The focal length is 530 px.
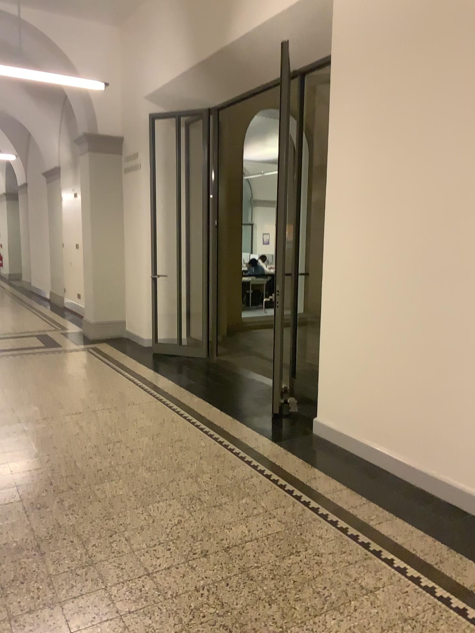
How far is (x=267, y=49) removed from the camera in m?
4.73

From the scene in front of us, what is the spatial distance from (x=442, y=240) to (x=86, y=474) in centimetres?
267

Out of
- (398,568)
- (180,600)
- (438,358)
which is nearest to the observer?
(180,600)

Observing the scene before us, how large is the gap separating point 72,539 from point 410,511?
1868 mm

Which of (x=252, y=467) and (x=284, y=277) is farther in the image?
(x=284, y=277)

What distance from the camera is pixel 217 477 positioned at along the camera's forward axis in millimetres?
3451

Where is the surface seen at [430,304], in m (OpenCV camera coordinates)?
(1.18, -0.03, 3.22)

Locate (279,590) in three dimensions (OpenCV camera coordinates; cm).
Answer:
(19, 124, 233)

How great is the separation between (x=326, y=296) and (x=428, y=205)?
1100 millimetres

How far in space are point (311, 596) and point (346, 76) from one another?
10.6ft

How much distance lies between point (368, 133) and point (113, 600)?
311 cm

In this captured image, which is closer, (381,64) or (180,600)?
(180,600)

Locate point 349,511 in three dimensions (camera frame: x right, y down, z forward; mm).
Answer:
(642, 1158, 3021)

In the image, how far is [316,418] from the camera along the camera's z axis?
428 cm

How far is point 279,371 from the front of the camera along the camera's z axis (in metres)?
4.56

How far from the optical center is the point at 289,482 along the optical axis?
134 inches

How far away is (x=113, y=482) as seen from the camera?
3.34 metres

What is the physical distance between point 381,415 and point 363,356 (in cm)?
43

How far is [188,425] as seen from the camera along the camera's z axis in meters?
4.39

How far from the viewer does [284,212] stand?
4.41 meters

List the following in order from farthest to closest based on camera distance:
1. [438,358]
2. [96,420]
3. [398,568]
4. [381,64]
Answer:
1. [96,420]
2. [381,64]
3. [438,358]
4. [398,568]

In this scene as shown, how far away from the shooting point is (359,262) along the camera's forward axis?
376cm
